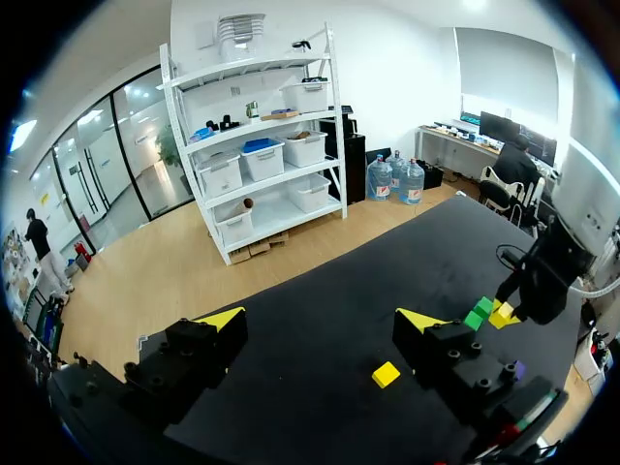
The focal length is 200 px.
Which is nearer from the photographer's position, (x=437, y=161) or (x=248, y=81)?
(x=248, y=81)

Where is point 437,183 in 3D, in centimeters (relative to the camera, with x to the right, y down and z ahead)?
(143.3, -64.7, 212.1)

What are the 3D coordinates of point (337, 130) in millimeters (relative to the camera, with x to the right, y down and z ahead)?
(138, -800, 1381)

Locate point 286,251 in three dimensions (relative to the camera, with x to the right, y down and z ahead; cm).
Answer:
(-25.9, 11.4, 158.8)

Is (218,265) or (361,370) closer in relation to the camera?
(361,370)

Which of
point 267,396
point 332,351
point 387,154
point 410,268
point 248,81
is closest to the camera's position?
point 267,396

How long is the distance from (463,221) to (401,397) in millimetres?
557

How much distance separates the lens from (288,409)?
0.225 m

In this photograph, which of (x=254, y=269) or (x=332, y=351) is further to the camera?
(x=254, y=269)

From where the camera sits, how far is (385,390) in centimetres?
23.5

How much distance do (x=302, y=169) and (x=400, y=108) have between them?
1.586 m

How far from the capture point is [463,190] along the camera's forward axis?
6.921ft

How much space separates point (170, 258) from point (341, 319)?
1.960 meters

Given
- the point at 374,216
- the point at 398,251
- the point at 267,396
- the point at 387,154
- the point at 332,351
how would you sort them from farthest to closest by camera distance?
the point at 387,154 > the point at 374,216 > the point at 398,251 > the point at 332,351 > the point at 267,396

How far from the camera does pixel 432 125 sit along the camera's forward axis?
220.4 cm

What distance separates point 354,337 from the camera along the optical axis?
0.319m

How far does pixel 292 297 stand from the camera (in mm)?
400

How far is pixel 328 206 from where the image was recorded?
1739 mm

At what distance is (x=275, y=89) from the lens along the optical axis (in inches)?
53.53

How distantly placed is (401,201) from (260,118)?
1.562 m

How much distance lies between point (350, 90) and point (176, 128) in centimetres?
160.5

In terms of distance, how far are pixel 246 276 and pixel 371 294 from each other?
1.214 meters

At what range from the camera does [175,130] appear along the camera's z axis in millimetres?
857
